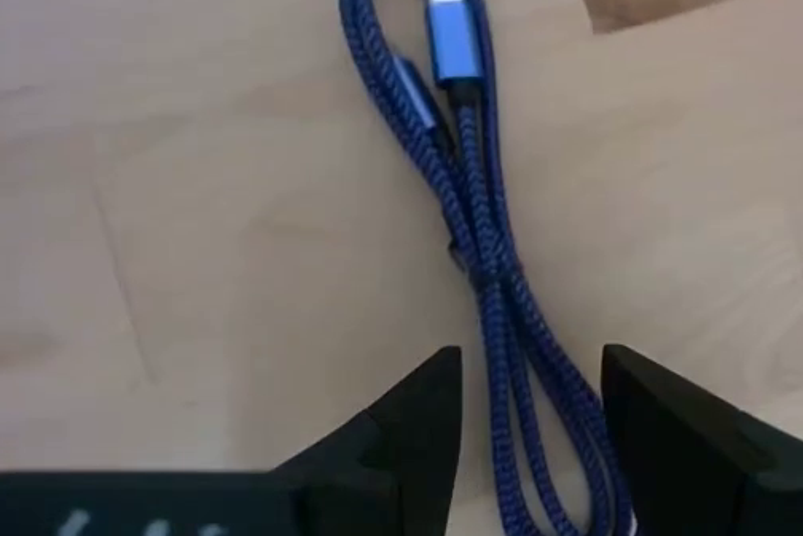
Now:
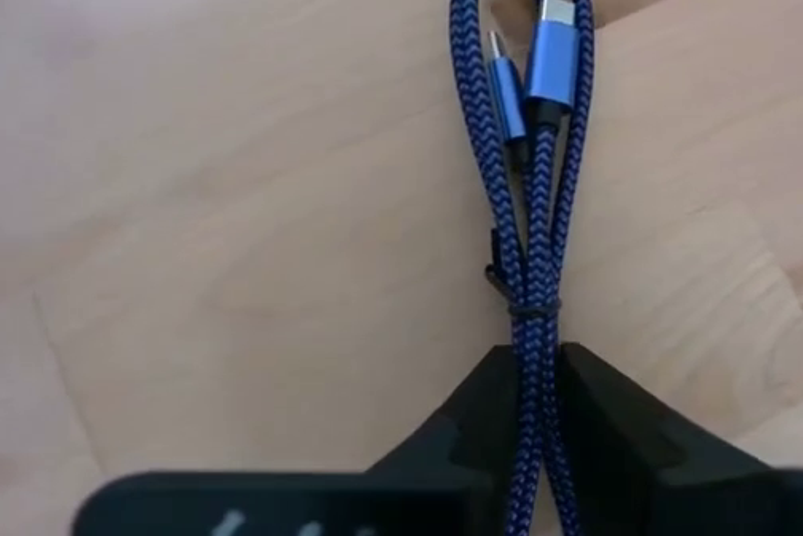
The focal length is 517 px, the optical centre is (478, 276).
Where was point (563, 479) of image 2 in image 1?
on the gripper
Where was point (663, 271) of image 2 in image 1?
[698, 255]
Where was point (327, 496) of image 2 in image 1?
on the gripper
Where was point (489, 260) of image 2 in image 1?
moved
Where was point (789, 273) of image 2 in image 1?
out of view
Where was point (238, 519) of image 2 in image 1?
on the gripper
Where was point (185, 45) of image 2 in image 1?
out of view
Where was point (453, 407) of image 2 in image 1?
on the gripper
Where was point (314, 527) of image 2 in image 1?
on the gripper
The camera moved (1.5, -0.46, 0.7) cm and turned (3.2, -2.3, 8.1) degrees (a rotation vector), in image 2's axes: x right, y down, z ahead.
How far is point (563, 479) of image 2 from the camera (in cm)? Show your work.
Match in image 1: it moves with the camera, so can't triangulate
Depth by eye: about 9.1 cm
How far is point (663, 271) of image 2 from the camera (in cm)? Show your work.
Match in image 1: (698, 255)
Lens distortion: small
Without the rotation = (698, 255) rotated by (-3.2, 2.3, -8.1) degrees = (719, 251)
Parallax in x = 719 - 663 = 56 px
Pixels from centre = 719 - 478 = 241 px
Depth = (focal length * move right - pixels from centre * move ahead) / parallax = (517 * 1.5 - 241 * 0.7) / 56 = (775.5 - 168.7) / 56 = 606.8 / 56 = 10.8 cm
